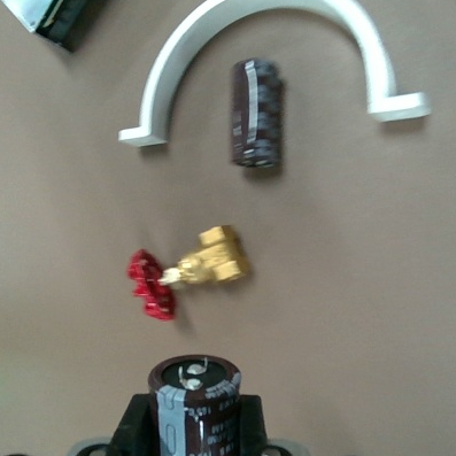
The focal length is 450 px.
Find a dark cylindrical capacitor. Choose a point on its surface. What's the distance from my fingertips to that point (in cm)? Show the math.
Where the fingertips would meet: at (195, 436), depth ≈ 16.4 cm
Dark cylindrical capacitor: at (256, 82), depth ≈ 27.0 cm
Forward = object depth - fingertip depth = 27.0 - 16.4 = 10.6 cm
Right of the fingertips ≈ 3.1 cm
Down from the fingertips ≈ -17.5 cm
Total distance = √(forward² + right² + down²) = √(10.6² + 3.1² + (-17.5)²) = 20.7 cm
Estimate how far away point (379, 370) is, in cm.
27.3
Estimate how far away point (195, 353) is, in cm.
32.6
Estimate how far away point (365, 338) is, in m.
0.276
